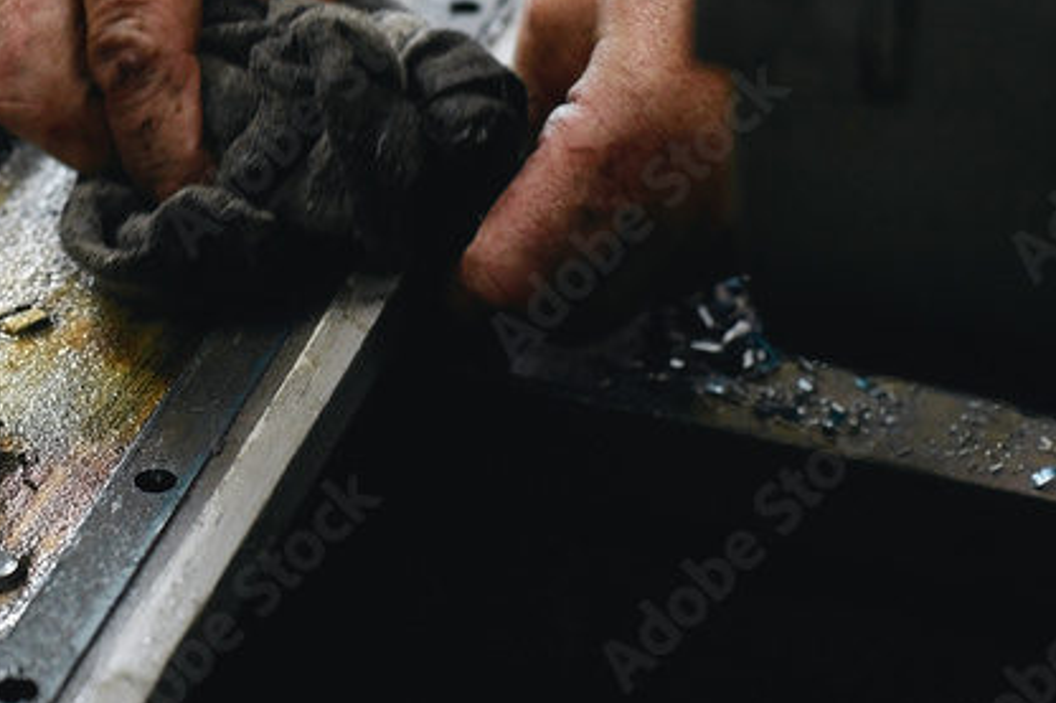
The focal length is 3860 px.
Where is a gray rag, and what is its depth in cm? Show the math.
Position in the image: (313, 151)
Edges: (74, 257), (506, 69)
Apparent size = sqrt((506 - 74)^2 + (257 - 69)^2) = 471 px
True size ≈ 13.0 cm
Distance = focal length * true size / apparent size = 3860 * 13.0 / 471 = 106.5 cm
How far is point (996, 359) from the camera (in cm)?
87.0
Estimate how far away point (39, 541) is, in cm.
100.1
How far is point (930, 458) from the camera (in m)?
1.057
